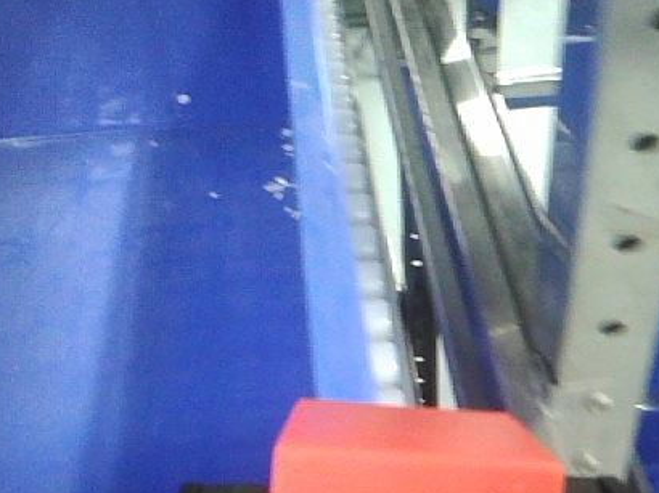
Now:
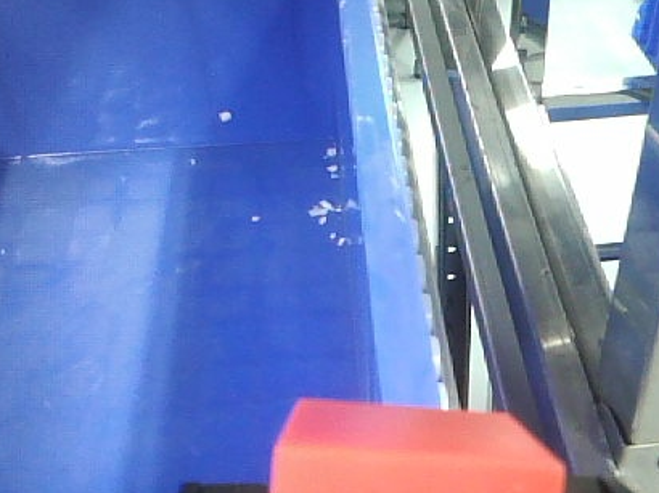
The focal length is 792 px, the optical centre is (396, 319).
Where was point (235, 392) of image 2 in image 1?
[196, 354]
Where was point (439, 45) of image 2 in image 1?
[392, 36]
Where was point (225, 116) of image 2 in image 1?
[184, 99]
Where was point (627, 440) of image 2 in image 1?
[555, 382]
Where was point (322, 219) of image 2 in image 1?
[278, 194]
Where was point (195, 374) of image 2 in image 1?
[157, 339]
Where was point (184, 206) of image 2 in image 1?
[145, 185]
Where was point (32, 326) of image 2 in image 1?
[1, 298]
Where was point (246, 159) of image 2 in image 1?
[206, 141]
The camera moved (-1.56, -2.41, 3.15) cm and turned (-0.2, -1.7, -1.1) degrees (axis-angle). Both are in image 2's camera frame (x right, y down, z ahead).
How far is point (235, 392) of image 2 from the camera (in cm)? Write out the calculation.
Same point in image 1: (196, 354)
Lens distortion: small
Corrected for the turn = (196, 354) rotated by (0.2, 1.7, 1.1) degrees = (220, 347)
Parallax in y = 347 - 392 = -45 px
Pixels from centre = 347 - 319 = 28 px
Depth = (focal length · move down - pixels from centre · move ahead) / parallax = (792 · (-2.41) - 28 · 3.15) / (-45) = (-1908.72 - 88.2) / (-45) = -1996.92 / (-45) = 44.4 cm
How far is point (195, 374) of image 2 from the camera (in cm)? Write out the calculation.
Same point in image 1: (157, 339)
Lens distortion: small
Corrected for the turn = (157, 339) rotated by (0.2, 1.7, 1.1) degrees = (182, 332)
Parallax in y = 332 - 374 = -42 px
Pixels from centre = 332 - 319 = 13 px
Depth = (focal length · move down - pixels from centre · move ahead) / parallax = (792 · (-2.41) - 13 · 3.15) / (-42) = (-1908.72 - 40.95) / (-42) = -1949.67 / (-42) = 46.4 cm
